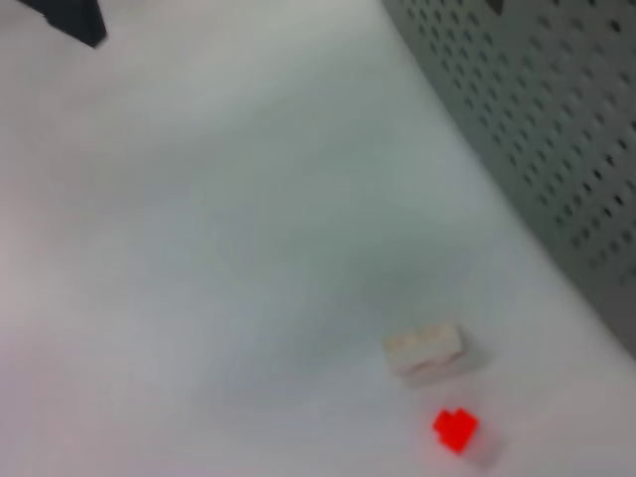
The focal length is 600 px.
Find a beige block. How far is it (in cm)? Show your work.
Position in the image: (422, 350)
Edges: (418, 329), (433, 372)
Apparent span = √((433 - 418)² + (372 - 329)²) = 46 px
Real span ≈ 2.0 cm
Depth = focal length · real span / apparent span = 600 · 2.0 / 46 = 26.1 cm
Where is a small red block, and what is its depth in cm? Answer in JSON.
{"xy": [455, 429], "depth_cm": 24.4}
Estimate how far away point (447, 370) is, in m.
0.26
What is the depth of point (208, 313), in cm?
28.0
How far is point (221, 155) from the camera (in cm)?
30.5
